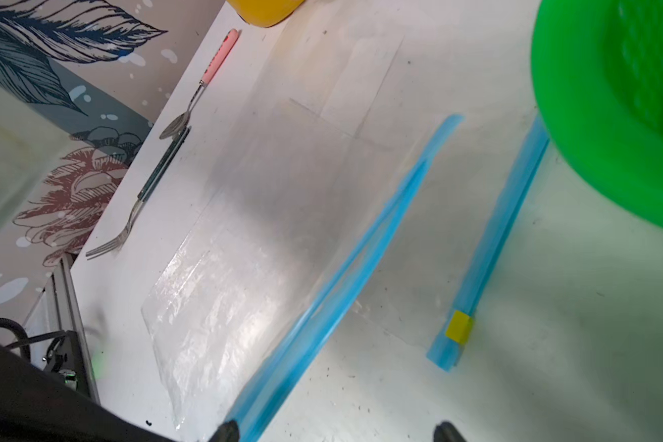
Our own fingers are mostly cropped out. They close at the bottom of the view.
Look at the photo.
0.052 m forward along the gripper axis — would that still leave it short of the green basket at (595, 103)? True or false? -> false
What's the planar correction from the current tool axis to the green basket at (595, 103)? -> 2.6 in right and 3.1 in up
